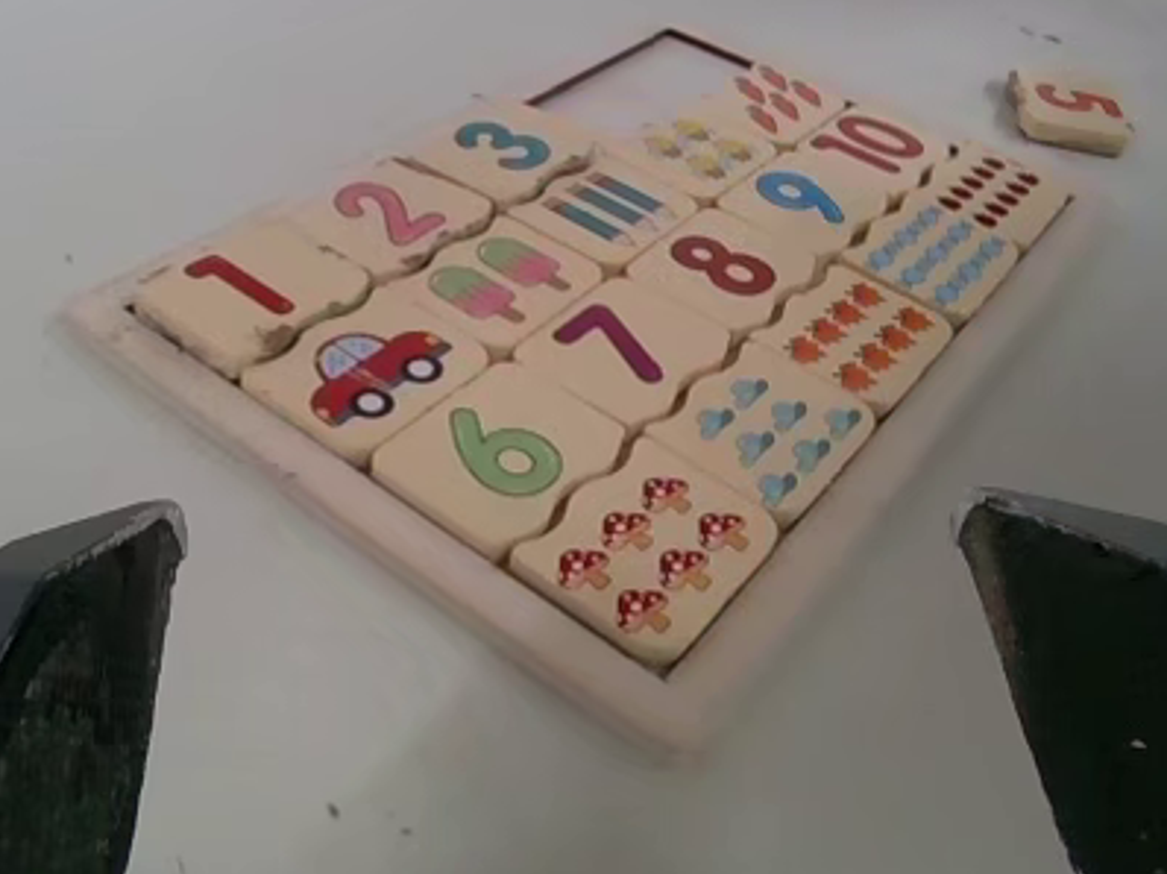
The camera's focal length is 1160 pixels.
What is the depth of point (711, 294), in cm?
22.0
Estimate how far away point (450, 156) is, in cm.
24.6
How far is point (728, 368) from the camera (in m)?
0.205
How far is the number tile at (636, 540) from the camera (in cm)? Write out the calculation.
Real size ≈ 2.8 cm
Edge pixels: (573, 496), (727, 603)
Apparent size = √((727 - 573)² + (603 - 496)²) = 188 px
Depth = focal length · real size / apparent size = 1160 · 2.8 / 188 = 17.3 cm
